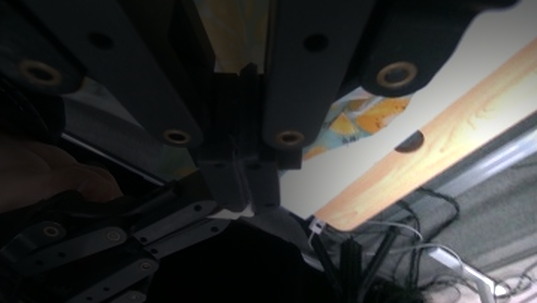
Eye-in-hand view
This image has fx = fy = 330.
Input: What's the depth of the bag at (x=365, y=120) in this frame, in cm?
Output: 45.9 centimeters
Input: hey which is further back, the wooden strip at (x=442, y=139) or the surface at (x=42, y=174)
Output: The wooden strip at (x=442, y=139)
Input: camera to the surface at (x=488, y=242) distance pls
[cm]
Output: 141.8 centimeters
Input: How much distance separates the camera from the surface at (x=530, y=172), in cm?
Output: 114.5 centimeters
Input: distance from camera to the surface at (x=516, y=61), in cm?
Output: 38.4 centimeters
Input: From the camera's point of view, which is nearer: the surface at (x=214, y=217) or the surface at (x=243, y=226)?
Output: The surface at (x=214, y=217)
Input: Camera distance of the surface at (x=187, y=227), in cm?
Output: 15.1 centimeters
